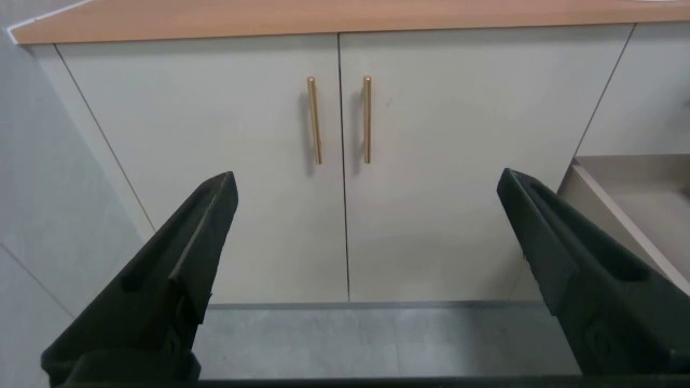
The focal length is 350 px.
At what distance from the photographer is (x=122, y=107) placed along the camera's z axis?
53.3 cm

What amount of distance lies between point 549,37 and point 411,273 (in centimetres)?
52.7

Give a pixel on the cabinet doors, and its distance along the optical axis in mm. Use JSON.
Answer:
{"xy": [270, 162], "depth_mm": 597}

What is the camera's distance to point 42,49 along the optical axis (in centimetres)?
48.1

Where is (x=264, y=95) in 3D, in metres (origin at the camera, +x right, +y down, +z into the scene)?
(-0.116, -0.157, 0.517)

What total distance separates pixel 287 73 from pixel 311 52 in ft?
0.15

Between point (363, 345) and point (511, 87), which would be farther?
point (363, 345)

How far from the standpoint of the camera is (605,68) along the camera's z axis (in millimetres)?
486

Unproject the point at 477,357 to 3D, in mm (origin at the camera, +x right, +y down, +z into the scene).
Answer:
(337, 391, 873)

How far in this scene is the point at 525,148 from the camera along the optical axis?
574 mm

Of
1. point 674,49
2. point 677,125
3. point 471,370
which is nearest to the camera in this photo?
point 674,49

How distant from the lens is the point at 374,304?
96.9 centimetres

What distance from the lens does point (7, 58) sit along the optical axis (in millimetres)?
455

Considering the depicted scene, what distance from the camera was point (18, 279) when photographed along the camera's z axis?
1.545ft

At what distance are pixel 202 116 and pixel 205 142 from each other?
1.85 inches

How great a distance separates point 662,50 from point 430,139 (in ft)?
1.09

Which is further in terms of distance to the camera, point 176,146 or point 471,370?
point 471,370

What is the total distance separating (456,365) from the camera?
860mm
